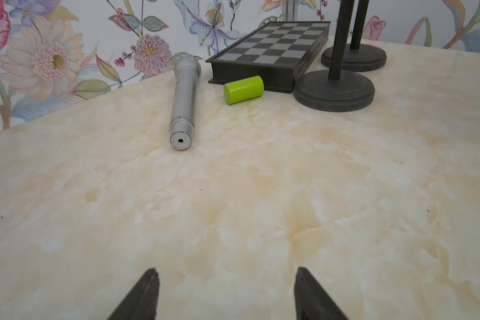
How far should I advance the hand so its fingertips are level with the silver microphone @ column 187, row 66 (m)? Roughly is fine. I'd say 0.36 metres.
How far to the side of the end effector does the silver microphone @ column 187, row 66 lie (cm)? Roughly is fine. It's 7 centimetres to the left.
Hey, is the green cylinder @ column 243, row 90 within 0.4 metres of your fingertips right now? Yep
